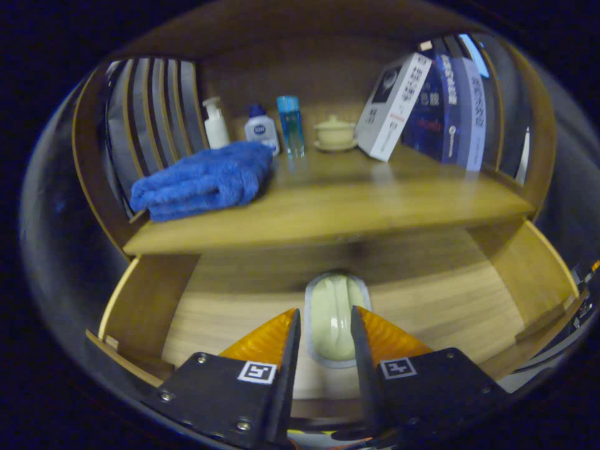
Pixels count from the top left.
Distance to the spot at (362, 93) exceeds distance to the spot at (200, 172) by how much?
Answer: about 159 mm
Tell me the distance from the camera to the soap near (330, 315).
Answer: about 185 mm
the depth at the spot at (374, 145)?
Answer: about 281 mm
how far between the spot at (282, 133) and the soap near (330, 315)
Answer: about 417 mm
